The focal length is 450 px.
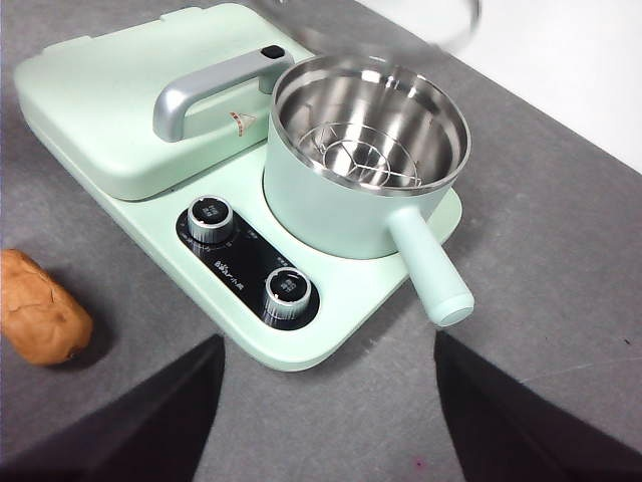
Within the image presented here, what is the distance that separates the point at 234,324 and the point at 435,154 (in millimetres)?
213

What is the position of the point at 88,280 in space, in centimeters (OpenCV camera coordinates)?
(-19.7, 3.4, 37.3)

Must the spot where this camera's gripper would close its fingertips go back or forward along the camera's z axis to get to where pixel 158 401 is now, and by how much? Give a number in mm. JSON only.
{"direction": "back", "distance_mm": 37}

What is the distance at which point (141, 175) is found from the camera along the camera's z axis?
343mm

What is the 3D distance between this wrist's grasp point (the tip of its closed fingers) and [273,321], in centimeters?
20.6

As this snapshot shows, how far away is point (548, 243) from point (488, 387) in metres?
0.479

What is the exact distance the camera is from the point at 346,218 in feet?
1.091

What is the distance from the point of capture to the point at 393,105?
396 millimetres

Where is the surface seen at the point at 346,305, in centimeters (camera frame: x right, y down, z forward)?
(1.3, 5.1, 34.6)

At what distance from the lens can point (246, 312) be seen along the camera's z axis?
1.063 feet

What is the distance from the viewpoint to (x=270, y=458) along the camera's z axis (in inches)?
12.71

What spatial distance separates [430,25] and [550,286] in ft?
1.562

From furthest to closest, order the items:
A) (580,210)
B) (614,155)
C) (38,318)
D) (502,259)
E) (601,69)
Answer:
(614,155) → (601,69) → (580,210) → (502,259) → (38,318)

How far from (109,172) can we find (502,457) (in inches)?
13.03

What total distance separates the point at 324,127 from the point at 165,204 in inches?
5.87

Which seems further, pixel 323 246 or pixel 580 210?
pixel 580 210

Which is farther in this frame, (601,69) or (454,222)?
(601,69)

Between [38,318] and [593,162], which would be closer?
[38,318]

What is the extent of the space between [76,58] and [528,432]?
44.7cm

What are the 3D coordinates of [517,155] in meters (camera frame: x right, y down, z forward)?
(0.250, -0.112, 0.605)

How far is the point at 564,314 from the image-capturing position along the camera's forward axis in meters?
0.458

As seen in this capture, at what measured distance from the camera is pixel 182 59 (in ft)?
1.373

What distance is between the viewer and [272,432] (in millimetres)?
333

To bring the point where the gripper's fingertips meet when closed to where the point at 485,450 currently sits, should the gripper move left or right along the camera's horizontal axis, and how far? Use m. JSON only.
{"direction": "right", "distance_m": 0.030}

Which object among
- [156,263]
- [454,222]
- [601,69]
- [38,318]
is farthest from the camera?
[601,69]

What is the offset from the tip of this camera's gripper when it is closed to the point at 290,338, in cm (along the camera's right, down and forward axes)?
(-2.8, 4.1, 19.6)

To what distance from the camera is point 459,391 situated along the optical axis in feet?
0.334
